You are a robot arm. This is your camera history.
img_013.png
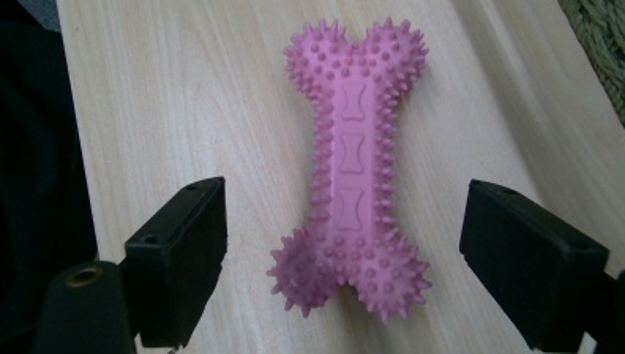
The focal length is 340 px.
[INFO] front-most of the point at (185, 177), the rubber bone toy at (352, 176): rubber bone toy at (352, 176)
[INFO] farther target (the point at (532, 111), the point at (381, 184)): point at (532, 111)
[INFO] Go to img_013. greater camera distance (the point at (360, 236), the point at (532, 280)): point at (360, 236)
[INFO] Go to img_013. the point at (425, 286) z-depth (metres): 0.119
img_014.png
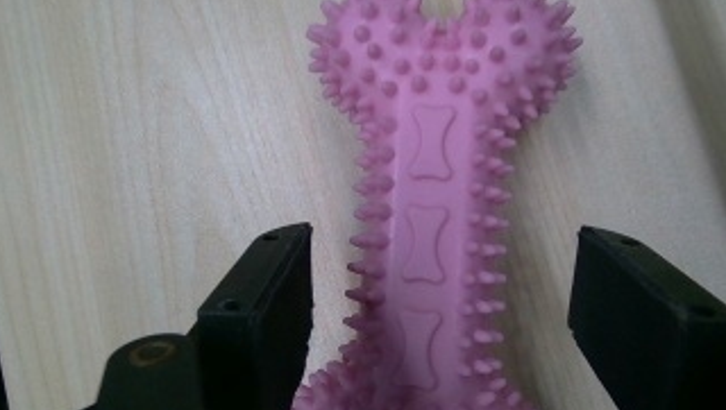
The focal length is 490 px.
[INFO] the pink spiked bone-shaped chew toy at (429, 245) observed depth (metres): 0.098
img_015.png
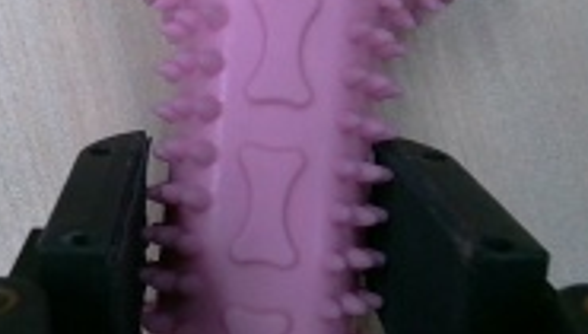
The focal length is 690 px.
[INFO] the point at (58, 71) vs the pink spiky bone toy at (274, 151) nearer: pink spiky bone toy at (274, 151)
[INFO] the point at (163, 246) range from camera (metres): 0.079
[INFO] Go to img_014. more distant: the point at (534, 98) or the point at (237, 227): point at (237, 227)
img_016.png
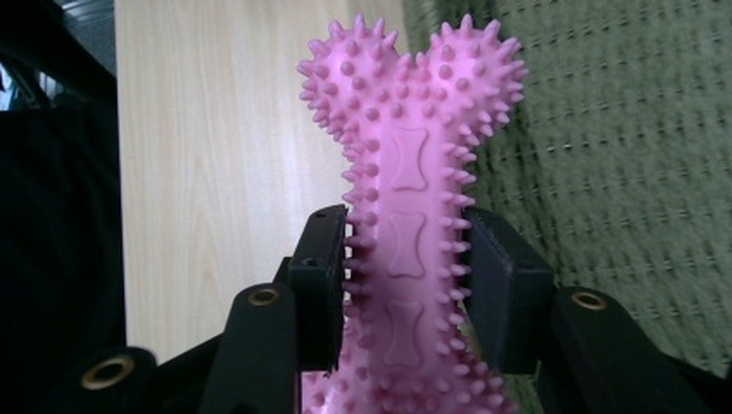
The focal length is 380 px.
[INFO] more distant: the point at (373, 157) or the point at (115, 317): point at (115, 317)
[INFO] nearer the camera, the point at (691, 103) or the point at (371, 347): point at (371, 347)
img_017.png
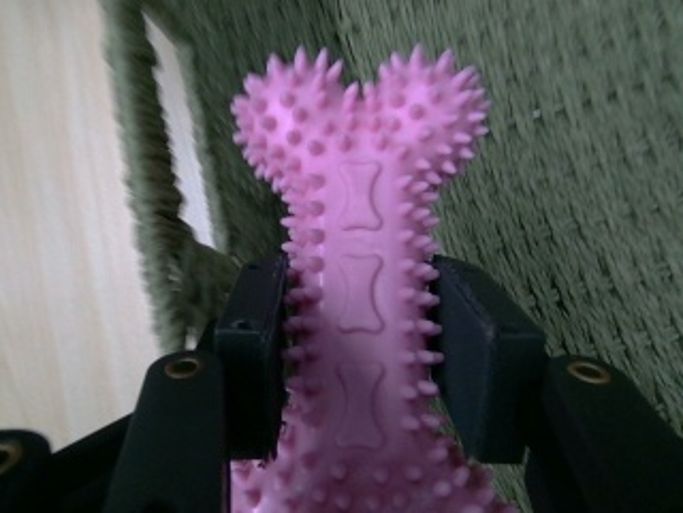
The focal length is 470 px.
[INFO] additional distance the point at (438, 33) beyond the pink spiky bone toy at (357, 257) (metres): 0.145
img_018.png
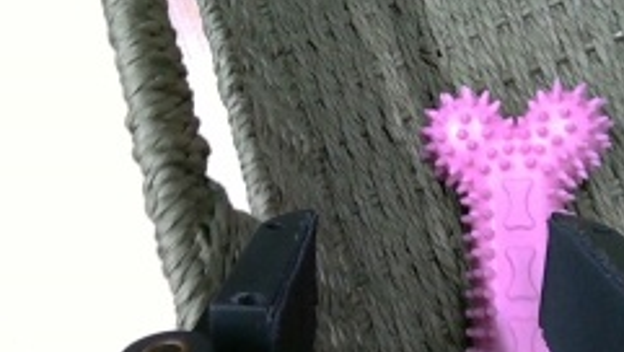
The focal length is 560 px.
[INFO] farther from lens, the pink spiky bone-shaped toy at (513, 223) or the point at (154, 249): point at (154, 249)
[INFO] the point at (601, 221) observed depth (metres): 0.180
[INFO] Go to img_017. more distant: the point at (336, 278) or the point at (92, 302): point at (92, 302)
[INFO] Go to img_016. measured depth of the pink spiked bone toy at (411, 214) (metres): 0.079
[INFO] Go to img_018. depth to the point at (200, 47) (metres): 0.248
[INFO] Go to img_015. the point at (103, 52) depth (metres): 0.115
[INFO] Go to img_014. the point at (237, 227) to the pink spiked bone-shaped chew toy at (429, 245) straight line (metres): 0.060
